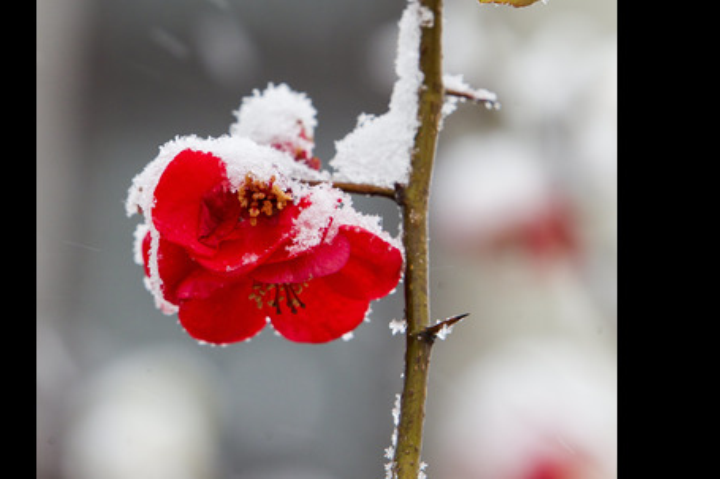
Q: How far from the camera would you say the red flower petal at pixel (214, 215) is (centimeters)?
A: 20.3 centimeters
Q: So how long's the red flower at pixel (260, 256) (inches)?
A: 1.4 inches
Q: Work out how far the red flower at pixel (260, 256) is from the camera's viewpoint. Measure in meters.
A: 0.197 meters
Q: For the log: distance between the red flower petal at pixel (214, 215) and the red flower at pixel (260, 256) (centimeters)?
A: 1.1 centimeters
